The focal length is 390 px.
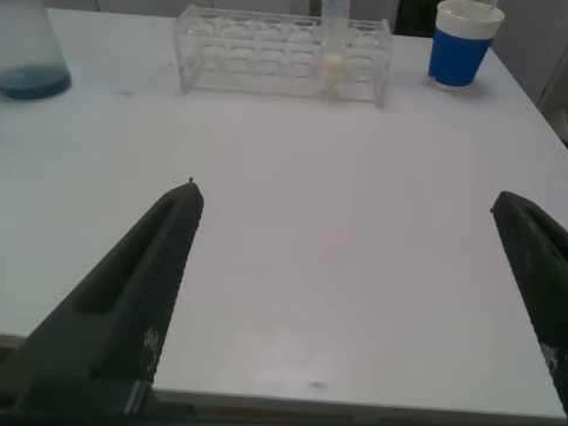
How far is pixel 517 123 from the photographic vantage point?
1.381ft

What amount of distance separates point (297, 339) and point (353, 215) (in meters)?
0.118

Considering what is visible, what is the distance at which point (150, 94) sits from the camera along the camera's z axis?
1.507 feet

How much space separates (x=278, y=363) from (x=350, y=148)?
0.230 metres

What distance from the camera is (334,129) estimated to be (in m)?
0.406

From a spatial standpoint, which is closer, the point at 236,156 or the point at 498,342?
the point at 498,342

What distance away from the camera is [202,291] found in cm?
26.3

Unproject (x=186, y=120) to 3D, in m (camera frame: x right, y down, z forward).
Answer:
(-0.103, -0.099, 0.419)

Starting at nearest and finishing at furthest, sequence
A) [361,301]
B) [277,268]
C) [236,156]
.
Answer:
[361,301] → [277,268] → [236,156]

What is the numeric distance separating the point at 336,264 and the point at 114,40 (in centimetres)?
49.8

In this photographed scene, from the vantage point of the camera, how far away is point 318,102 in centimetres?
44.8

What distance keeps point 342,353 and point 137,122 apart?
31.8 cm

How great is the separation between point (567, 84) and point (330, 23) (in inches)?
59.59

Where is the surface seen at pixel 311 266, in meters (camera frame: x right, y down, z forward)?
(0.021, 0.039, 0.277)

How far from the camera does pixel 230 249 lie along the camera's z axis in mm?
290

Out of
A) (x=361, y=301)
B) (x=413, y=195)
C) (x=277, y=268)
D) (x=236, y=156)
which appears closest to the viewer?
(x=361, y=301)

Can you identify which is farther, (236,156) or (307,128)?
(307,128)

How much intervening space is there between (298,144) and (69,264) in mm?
222

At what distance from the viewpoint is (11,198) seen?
33.1 centimetres

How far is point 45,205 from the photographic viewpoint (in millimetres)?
324

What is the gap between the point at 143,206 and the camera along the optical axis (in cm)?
32.4

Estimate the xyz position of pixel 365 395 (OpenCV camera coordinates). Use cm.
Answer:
(4.6, 10.3, 21.2)

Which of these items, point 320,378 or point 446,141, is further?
point 446,141
